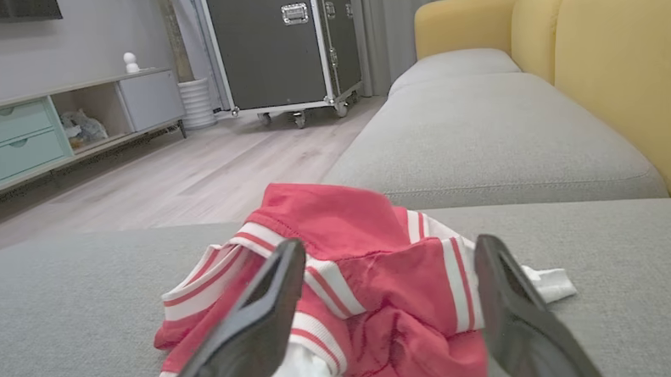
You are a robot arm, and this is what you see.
please estimate depth for the garment at (x=366, y=302)
Measure in cm. About 22 cm.
ok so the black wheeled case at (x=272, y=6) and the point at (x=370, y=247), which one is further away from the camera in this shot Looks like the black wheeled case at (x=272, y=6).
Of the point at (x=432, y=154) and the point at (x=351, y=221), which is a longer way from the camera? That's the point at (x=432, y=154).
Tell me how far it is between the garment at (x=366, y=302) and the black wheeled case at (x=272, y=6). Measure in cm. Straight line: 272 cm.
I want to know how far the point at (x=93, y=119) is from the point at (x=351, y=221). Measure in cm. My estimate is 297 cm.
So how far away from us is the point at (x=407, y=94) in this picture? Measure in cm. 132 cm, roughly.
Which is closer: the point at (x=153, y=174), the point at (x=93, y=119)? The point at (x=153, y=174) is the nearer one.
distance from the point at (x=432, y=154) to the point at (x=370, y=247)? Measure in cm. Estimated: 50 cm.
